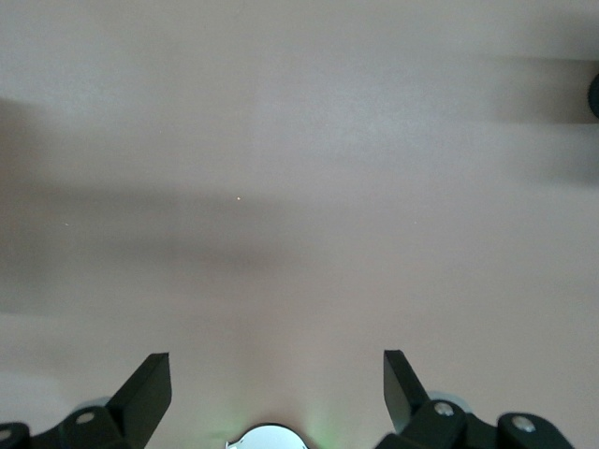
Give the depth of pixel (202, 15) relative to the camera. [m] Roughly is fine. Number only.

0.57

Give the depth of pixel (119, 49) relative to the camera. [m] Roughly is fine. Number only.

0.59

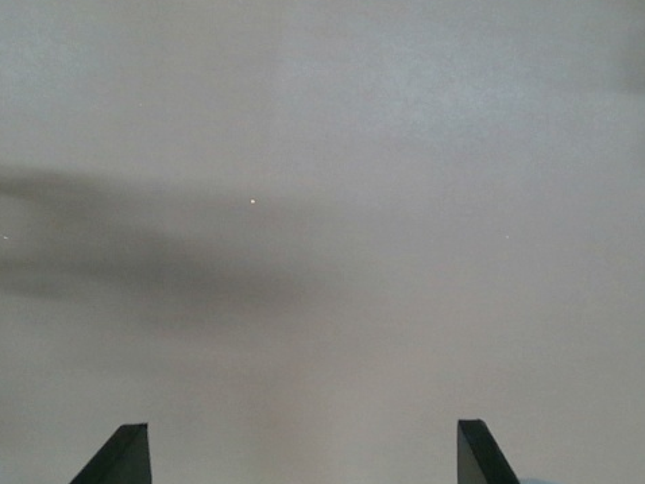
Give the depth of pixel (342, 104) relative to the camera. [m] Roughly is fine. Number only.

0.61

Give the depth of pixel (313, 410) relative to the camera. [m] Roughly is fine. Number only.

0.69

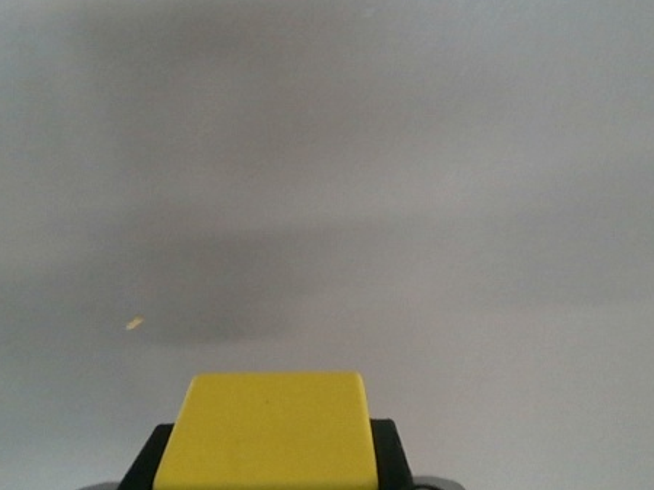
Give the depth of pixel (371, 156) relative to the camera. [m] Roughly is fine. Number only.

0.26

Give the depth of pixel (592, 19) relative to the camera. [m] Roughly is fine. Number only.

0.23

